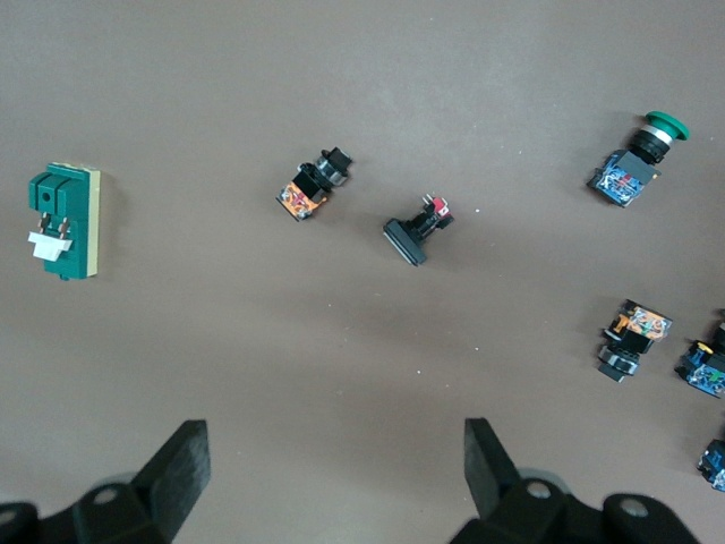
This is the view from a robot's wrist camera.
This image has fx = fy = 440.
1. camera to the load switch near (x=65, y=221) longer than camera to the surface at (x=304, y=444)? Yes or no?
no
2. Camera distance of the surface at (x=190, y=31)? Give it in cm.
around 42.6 centimetres
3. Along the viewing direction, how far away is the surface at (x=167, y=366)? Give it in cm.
around 52.4 centimetres
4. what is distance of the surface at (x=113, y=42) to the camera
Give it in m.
around 0.439 metres
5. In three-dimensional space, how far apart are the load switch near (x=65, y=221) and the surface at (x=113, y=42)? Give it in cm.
around 18.9 centimetres
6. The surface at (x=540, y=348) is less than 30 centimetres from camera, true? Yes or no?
no
